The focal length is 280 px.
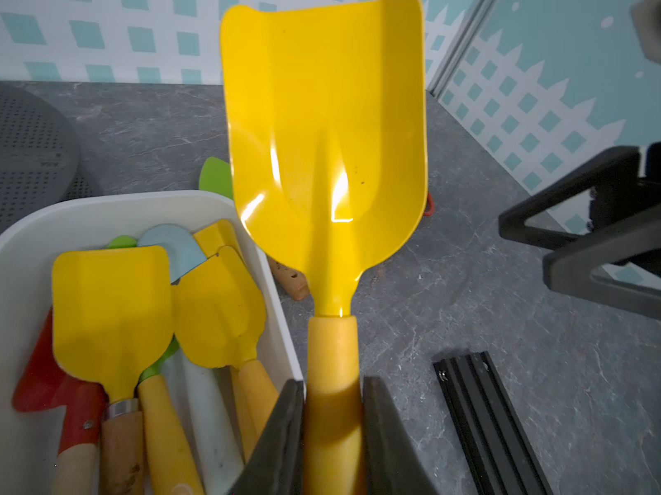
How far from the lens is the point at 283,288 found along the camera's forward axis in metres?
0.287

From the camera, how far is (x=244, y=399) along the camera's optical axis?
0.619ft

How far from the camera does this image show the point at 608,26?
0.475 meters

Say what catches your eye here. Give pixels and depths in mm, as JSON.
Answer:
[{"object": "yellow shovel", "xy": [327, 141], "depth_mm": 100}, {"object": "storage box", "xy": [119, 201], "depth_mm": 207}]

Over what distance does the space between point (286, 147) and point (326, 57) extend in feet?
0.106

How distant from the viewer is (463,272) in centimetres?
38.5

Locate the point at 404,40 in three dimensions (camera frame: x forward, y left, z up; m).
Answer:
(0.087, -0.024, 0.063)

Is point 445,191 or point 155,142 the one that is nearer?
point 155,142

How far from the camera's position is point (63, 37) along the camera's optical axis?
0.346 metres

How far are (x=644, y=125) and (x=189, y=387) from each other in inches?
29.73

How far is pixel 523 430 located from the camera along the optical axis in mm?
264

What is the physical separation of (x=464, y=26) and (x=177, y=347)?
2.746 feet

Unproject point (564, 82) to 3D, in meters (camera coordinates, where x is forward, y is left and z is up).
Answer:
(0.542, -0.468, 0.309)

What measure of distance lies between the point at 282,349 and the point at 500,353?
273mm

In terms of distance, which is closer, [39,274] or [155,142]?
[39,274]

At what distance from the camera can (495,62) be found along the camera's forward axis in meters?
0.634

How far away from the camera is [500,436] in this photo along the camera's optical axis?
257 millimetres

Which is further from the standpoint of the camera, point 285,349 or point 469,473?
point 469,473
